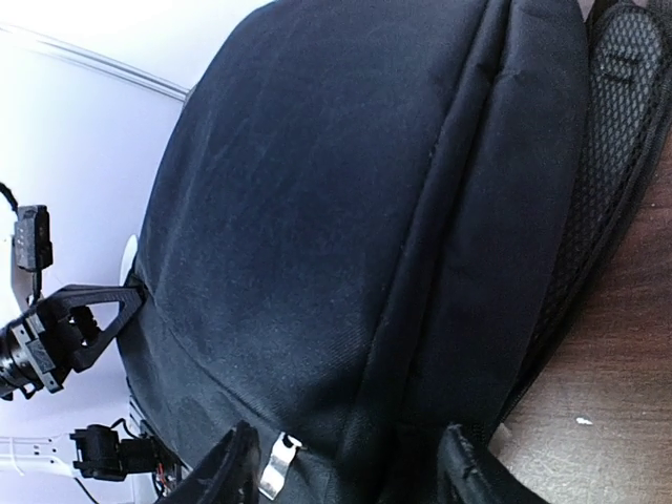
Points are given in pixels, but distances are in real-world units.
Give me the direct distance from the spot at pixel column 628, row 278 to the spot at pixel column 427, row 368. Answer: The distance is about 12.0cm.
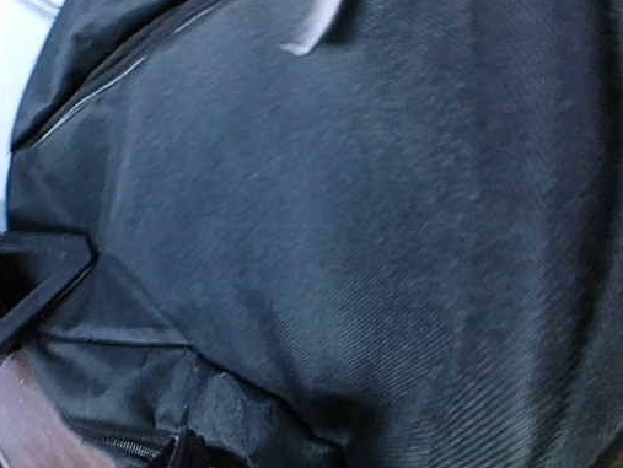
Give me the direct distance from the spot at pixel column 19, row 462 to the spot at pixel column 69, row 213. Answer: The distance is about 36.9cm.
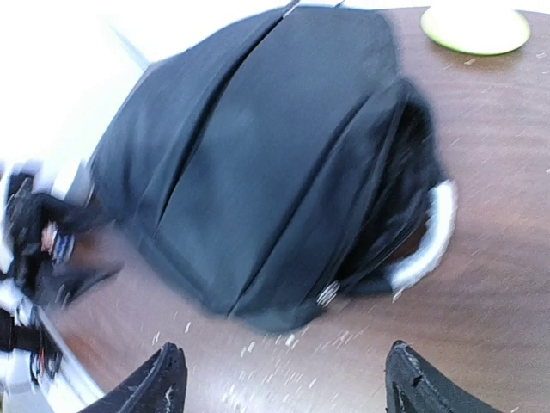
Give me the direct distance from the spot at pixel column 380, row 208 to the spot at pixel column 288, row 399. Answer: The distance is about 18.1cm.
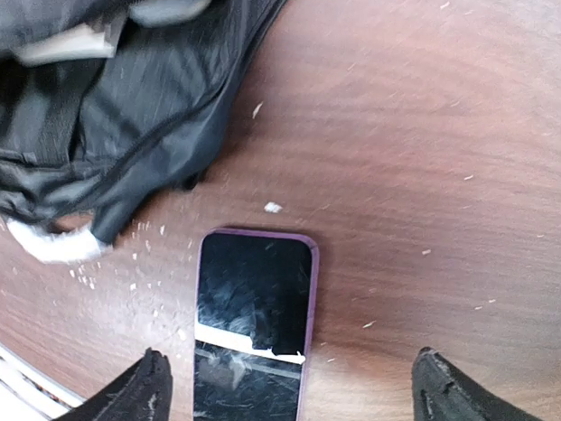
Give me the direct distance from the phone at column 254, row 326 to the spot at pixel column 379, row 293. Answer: The distance is about 7.8cm.
